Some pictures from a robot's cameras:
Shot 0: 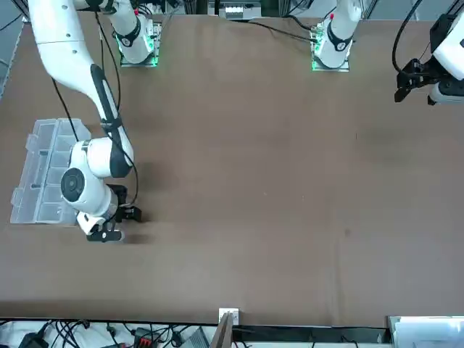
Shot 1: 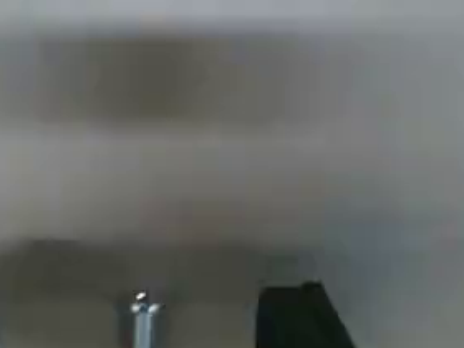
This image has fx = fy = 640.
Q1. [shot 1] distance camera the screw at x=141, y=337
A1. 8.5 inches

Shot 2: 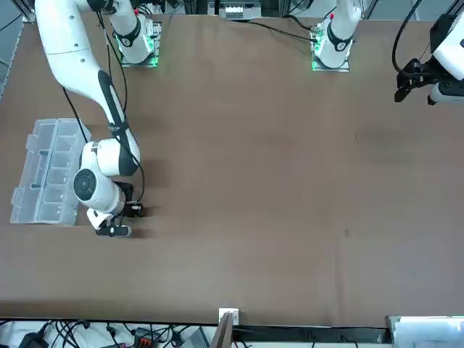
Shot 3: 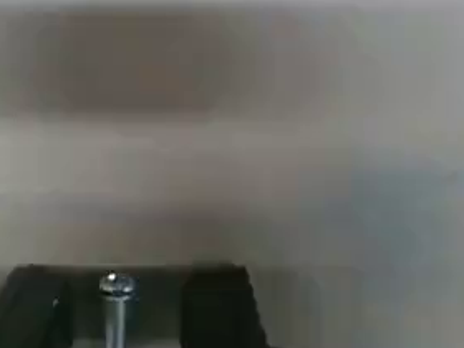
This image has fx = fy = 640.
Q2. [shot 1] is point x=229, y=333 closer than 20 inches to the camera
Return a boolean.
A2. true

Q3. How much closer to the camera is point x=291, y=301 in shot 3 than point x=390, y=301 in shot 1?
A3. 1.8 inches

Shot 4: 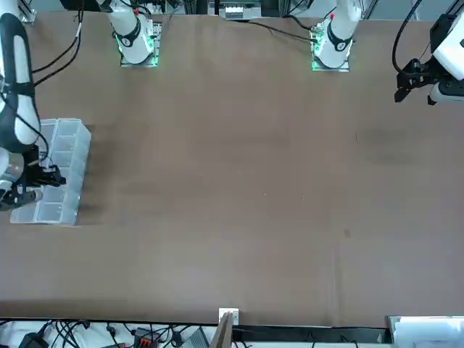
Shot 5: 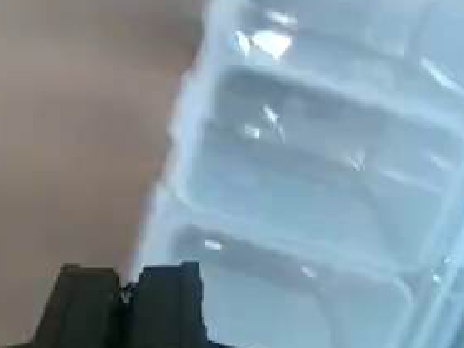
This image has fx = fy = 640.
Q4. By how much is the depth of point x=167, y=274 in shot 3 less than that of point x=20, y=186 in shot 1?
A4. 1.3 inches

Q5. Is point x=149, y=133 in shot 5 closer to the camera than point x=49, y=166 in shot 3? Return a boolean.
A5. false

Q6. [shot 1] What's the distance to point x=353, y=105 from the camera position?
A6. 8.0 inches

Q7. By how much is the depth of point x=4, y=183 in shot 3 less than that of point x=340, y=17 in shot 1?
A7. 1.5 inches

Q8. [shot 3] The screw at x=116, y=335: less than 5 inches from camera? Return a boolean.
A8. false

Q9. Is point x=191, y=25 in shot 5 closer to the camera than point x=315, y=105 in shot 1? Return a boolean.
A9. false

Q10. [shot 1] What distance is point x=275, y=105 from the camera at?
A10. 7.9 inches

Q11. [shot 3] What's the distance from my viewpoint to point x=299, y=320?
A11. 6.9 inches

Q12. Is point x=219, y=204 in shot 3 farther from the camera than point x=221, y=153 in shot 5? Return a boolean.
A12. false

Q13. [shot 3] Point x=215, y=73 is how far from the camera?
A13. 6.2 inches

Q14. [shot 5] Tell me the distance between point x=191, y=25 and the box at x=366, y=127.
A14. 3.7 inches

